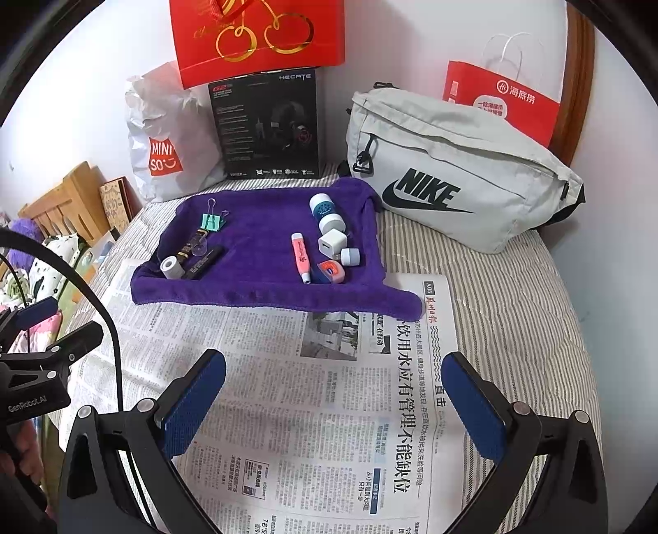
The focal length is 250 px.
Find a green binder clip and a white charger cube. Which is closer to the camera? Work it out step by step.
Green binder clip: pixel (213, 222), depth ≈ 38.2 cm
White charger cube: pixel (331, 242), depth ≈ 32.8 cm
Compare the depths: 32.8 < 38.2
Answer: white charger cube
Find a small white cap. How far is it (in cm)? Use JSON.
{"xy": [350, 256], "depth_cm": 31.8}
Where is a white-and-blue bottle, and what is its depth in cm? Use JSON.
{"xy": [326, 214], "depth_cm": 35.3}
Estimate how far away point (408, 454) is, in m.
0.19
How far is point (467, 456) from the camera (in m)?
0.18
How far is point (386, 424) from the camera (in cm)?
20.3
